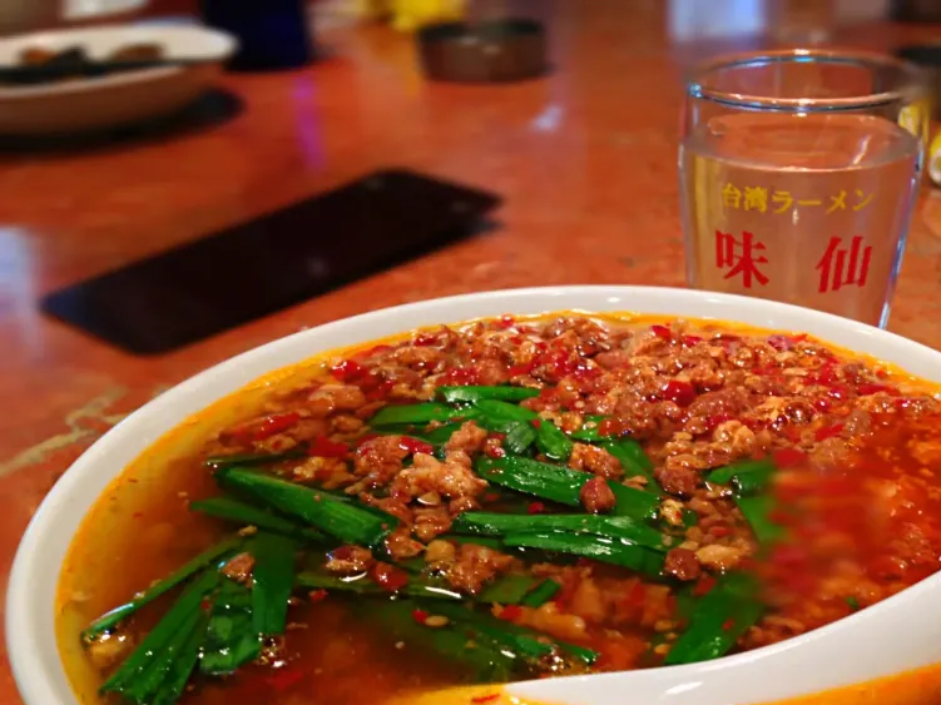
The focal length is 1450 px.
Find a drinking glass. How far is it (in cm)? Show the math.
Location: (802, 175)
Edge pixels: (787, 301), (817, 50)
Apparent span = √((817 - 787)² + (301 - 50)²) = 253 px
Real span ≈ 6.2 cm
Distance = focal length × real span / apparent span = 1450 × 6.2 / 253 = 35.5 cm
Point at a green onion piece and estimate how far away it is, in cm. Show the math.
Location: (559, 526)
Edge pixels: (451, 521), (662, 534)
Apparent span = √((662 - 451)² + (534 - 521)²) = 211 px
Real span ≈ 3.8 cm
Distance = focal length × real span / apparent span = 1450 × 3.8 / 211 = 26.1 cm
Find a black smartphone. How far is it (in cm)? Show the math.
Location: (271, 263)
Edge pixels: (53, 316), (493, 195)
Apparent span = √((493 - 53)² + (316 - 195)²) = 456 px
Real span ≈ 13.9 cm
Distance = focal length × real span / apparent span = 1450 × 13.9 / 456 = 44.2 cm
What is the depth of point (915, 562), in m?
0.256
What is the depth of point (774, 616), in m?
0.246
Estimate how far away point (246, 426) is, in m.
0.290
